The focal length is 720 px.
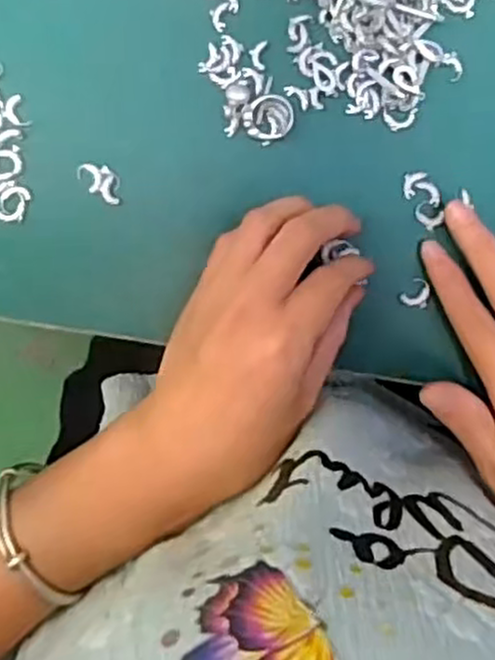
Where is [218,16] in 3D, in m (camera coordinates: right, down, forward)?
(-0.014, -0.146, 0.312)

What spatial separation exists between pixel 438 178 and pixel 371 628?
19.9cm

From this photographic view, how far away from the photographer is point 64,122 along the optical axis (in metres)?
0.322

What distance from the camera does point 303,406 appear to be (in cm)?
31.0

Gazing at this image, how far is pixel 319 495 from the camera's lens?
0.256 m

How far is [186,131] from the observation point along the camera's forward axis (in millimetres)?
322

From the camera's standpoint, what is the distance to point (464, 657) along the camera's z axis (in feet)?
0.659

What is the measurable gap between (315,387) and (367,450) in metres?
0.032

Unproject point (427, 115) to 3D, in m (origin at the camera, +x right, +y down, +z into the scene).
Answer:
(0.084, -0.100, 0.322)

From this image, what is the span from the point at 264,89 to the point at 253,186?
0.045 m

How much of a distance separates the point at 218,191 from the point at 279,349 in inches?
3.53

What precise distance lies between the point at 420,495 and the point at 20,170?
0.718 feet

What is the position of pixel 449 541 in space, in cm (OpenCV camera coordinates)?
(6.5, 6.5, 25.3)

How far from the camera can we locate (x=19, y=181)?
32.7 centimetres

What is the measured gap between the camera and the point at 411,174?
0.327m

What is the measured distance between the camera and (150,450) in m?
0.306

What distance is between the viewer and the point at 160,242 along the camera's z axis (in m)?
0.331

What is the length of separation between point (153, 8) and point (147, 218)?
3.86 inches
